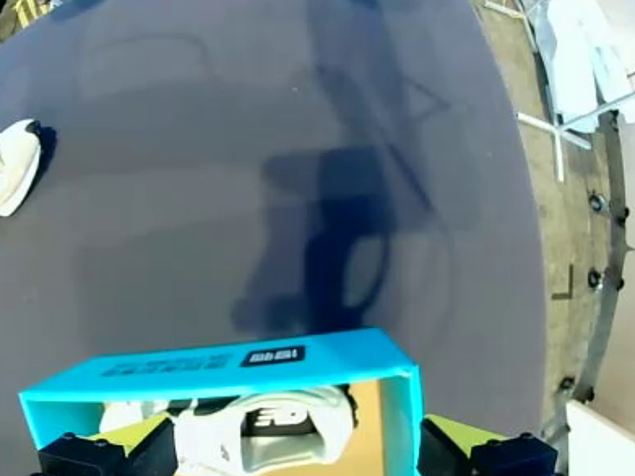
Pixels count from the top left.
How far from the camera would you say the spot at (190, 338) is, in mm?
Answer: 361 millimeters.
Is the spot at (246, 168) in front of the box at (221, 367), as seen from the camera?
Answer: No.
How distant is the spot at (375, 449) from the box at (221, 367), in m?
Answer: Around 0.222 meters.
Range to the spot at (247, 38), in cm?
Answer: 39.1 centimeters or so.
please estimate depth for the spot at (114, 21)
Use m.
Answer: The spot at (114, 21) sits about 0.393 meters away.
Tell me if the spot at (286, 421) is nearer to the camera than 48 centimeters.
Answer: Yes.
